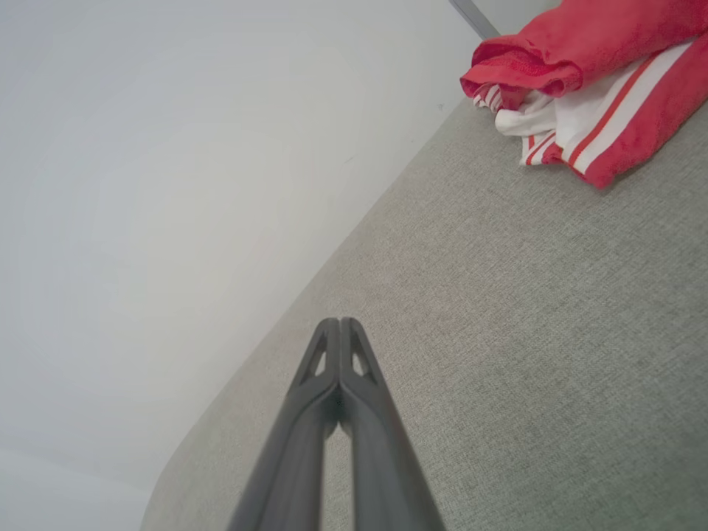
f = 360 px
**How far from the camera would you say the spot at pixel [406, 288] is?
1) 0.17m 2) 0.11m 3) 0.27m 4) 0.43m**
3

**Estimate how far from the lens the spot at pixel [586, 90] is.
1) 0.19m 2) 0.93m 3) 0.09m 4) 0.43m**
1

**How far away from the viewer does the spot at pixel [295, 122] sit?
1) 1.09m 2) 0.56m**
2

